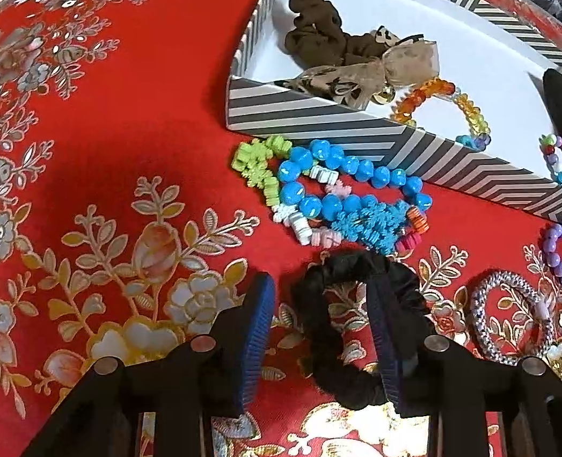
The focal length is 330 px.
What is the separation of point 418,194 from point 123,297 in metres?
0.143

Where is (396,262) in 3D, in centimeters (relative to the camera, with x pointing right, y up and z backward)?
(4.9, -1.5, -13.5)

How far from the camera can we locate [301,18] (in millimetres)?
161

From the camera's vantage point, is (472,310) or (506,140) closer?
(472,310)

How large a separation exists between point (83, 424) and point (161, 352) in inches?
2.45

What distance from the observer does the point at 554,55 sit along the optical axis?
238 millimetres

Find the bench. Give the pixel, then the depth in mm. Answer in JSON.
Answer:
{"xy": [53, 158], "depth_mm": 138}

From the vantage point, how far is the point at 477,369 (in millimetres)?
64

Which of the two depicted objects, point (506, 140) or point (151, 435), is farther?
point (506, 140)

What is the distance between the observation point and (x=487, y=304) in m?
0.143

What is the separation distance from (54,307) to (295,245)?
0.363 feet

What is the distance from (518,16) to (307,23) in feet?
1.426

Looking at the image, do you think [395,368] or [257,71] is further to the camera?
[257,71]

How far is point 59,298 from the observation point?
0.116 metres

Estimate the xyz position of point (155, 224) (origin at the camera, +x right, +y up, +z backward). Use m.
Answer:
(-0.054, 0.001, -0.135)

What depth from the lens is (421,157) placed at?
14.3 cm

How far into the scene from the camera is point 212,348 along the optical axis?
0.081 metres

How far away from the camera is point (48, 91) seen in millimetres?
152
